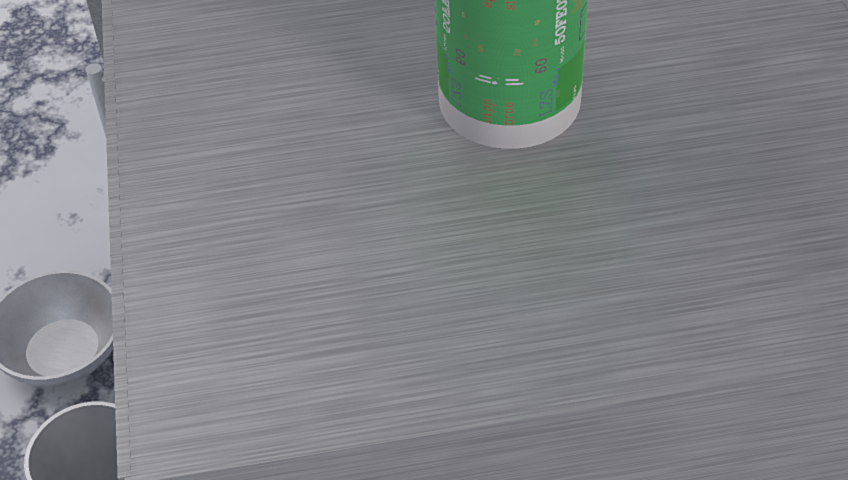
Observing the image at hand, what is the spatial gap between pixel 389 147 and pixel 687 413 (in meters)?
0.184

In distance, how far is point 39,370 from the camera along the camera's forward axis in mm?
1174

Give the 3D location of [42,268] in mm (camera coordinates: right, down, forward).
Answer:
(-342, 26, 1251)

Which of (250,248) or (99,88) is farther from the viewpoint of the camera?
(99,88)

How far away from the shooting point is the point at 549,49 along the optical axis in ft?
1.964

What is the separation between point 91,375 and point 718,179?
701 millimetres

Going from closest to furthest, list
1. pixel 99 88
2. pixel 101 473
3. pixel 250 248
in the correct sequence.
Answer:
pixel 250 248
pixel 99 88
pixel 101 473

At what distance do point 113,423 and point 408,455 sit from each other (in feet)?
1.768

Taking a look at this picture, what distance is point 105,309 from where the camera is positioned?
1.195 m

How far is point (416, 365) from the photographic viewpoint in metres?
0.564

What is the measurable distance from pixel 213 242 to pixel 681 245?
203 mm

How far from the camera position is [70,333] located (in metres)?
1.198

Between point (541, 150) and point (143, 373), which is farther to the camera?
point (541, 150)

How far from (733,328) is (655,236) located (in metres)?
0.057

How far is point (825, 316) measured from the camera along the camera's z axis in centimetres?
57.2

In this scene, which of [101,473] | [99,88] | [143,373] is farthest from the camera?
[101,473]

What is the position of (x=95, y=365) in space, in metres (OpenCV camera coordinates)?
(-0.268, 0.103, 1.142)

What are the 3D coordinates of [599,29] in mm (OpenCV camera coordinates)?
(87, -104, 690)

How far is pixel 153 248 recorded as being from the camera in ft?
1.998

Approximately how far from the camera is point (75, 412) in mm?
1028

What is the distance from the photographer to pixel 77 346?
3.901 feet

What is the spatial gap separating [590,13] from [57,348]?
66.2cm
